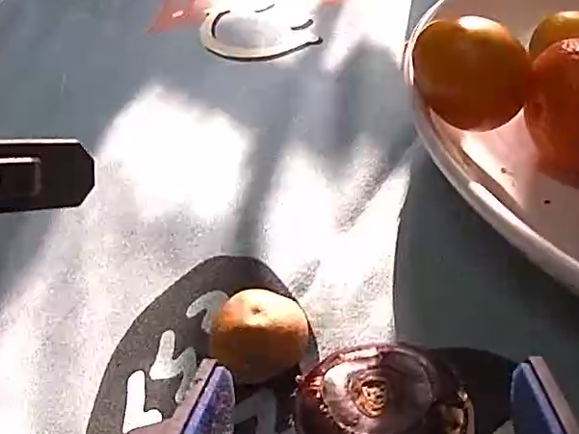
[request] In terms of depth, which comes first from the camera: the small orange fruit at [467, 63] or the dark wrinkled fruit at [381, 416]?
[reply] The dark wrinkled fruit.
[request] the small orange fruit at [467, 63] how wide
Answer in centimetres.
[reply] 3.8 centimeters.
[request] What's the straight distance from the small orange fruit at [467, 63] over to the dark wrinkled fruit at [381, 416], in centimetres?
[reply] 11.1 centimeters.
